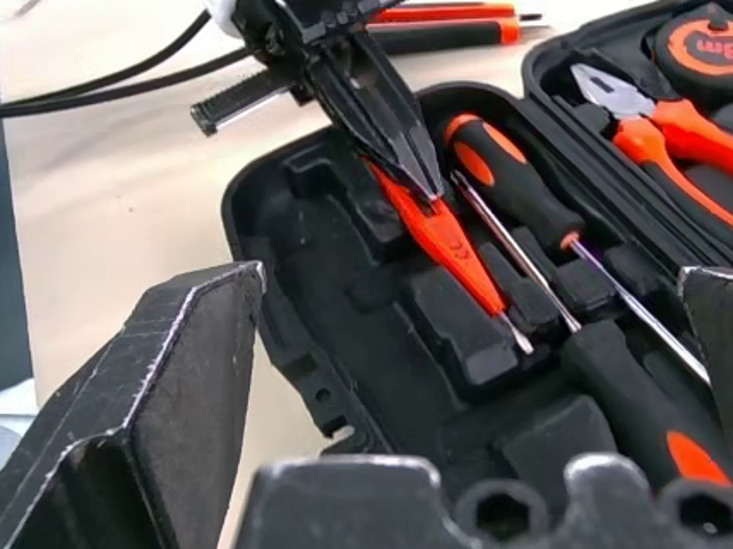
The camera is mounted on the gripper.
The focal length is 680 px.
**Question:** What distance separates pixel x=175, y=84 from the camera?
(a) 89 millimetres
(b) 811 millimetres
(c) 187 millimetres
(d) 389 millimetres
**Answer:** (d) 389 millimetres

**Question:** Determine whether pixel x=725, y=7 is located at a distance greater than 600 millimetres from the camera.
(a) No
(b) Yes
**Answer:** (a) No

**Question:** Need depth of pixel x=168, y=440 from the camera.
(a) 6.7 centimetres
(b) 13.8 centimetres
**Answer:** (a) 6.7 centimetres

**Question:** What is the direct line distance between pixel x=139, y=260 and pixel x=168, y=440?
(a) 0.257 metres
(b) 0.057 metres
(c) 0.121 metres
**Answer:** (a) 0.257 metres

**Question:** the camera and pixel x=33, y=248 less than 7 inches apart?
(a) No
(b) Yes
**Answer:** (a) No

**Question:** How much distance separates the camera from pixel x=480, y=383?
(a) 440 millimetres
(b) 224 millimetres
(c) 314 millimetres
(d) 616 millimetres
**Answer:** (b) 224 millimetres

